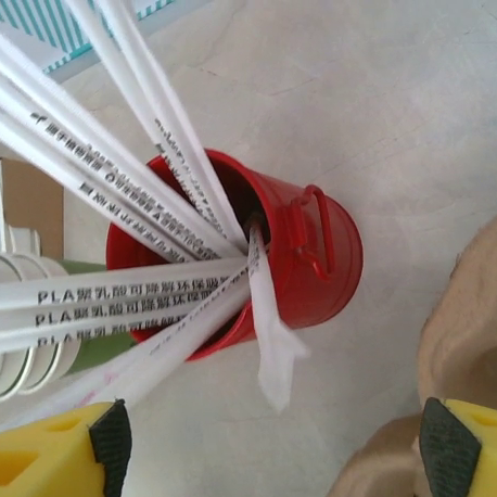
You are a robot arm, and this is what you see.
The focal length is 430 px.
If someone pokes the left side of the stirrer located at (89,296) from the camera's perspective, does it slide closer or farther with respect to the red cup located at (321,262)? Closer.
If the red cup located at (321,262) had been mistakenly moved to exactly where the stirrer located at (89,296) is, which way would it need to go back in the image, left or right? Right.
